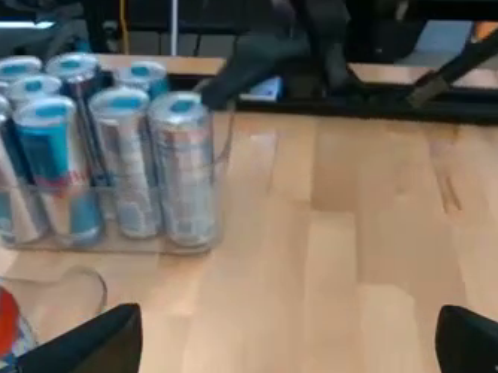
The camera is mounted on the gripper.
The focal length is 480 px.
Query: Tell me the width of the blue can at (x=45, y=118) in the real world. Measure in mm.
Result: Probably around 48 mm.
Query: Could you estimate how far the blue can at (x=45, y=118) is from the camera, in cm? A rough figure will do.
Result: 39 cm from the camera.
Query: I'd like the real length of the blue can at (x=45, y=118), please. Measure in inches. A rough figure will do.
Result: Estimated 5 in.
